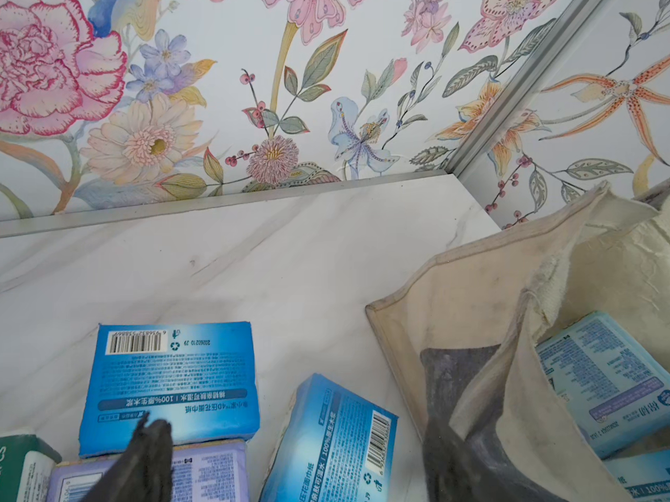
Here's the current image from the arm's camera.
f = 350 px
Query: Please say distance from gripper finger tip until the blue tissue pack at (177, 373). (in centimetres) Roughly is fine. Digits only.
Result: 22
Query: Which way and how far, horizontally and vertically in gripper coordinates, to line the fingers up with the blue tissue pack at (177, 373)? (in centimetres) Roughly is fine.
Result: 10 to the left / 13 down
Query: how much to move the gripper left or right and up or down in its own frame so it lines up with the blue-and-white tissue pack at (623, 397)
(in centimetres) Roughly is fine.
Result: 30 to the right / 18 down
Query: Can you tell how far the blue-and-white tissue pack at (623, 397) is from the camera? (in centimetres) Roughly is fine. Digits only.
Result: 32
